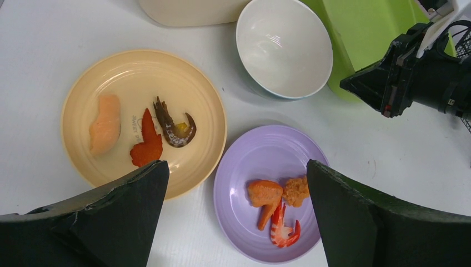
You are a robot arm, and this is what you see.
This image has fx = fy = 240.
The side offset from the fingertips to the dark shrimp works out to 8 cm to the left.
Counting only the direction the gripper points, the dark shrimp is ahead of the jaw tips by 13 cm.
